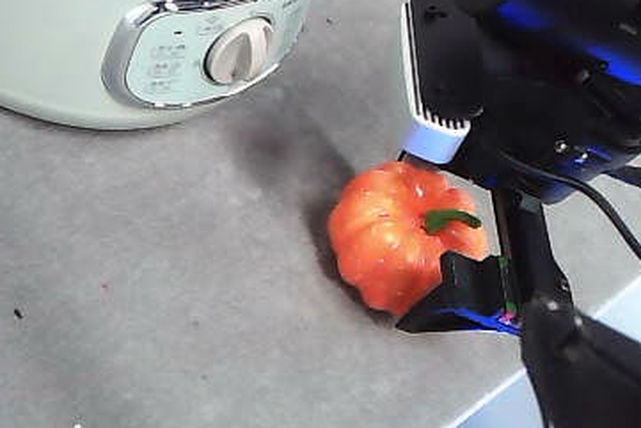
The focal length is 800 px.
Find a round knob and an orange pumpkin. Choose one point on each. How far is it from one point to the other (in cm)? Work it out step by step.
Round knob: pixel (238, 54), depth: about 39.4 cm
Orange pumpkin: pixel (396, 217), depth: about 41.2 cm
Difference across the image: about 11.4 cm
Depth difference = 41.2 - 39.4 = 1.8 cm
Straight-line distance = sqrt(difference across the image^2 + depth difference^2) = sqrt(11.4^2 + 1.8^2) = 11.5 cm
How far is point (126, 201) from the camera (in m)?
0.432
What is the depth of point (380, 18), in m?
0.584
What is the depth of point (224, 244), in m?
0.434
